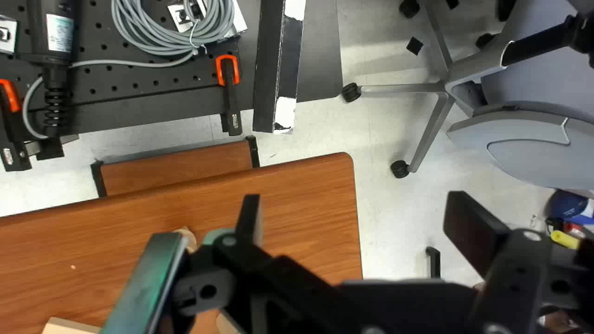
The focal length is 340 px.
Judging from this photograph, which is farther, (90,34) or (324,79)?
(324,79)

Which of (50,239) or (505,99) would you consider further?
(505,99)

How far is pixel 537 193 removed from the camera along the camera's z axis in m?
1.751

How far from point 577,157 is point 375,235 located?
3.047 ft

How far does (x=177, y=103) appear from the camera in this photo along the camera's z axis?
46.8cm

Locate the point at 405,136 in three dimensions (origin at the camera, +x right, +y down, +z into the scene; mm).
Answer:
(464, -135, 1458)

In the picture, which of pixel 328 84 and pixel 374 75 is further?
pixel 374 75

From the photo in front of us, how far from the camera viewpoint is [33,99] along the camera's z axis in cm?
41.4

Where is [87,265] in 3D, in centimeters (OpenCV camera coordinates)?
(-27.3, 12.8, 44.4)

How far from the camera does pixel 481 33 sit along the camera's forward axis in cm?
142.2

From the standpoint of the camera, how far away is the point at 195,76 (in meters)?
0.454

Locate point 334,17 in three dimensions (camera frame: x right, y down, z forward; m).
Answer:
(0.055, -0.219, 0.498)

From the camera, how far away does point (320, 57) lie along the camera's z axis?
506 mm

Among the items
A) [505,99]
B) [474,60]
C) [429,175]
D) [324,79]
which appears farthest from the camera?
[429,175]

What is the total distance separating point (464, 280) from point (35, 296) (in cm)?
181.2

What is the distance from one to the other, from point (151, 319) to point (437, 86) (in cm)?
134.8

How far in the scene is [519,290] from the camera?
0.280 ft

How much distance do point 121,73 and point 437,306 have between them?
455mm

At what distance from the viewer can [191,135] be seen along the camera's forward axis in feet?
3.959

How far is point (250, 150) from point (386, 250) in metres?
0.801

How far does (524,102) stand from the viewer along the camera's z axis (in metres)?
0.751

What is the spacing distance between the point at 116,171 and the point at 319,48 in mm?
857

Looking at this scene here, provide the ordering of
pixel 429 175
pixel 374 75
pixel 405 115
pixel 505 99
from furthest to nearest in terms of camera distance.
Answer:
pixel 429 175, pixel 405 115, pixel 374 75, pixel 505 99
